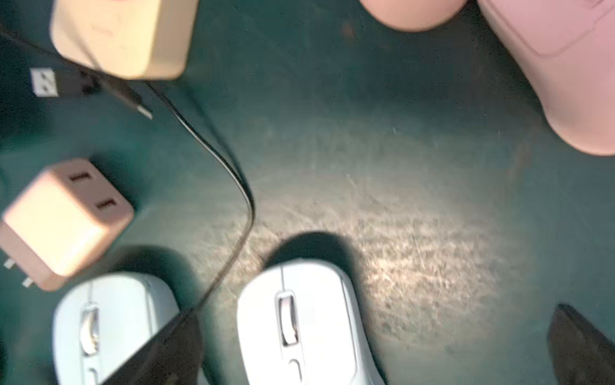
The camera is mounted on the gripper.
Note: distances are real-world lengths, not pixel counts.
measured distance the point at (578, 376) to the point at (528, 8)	12 cm
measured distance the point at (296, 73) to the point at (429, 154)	8 cm
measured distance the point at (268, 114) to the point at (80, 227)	10 cm
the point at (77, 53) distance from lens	18 cm
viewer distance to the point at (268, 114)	19 cm
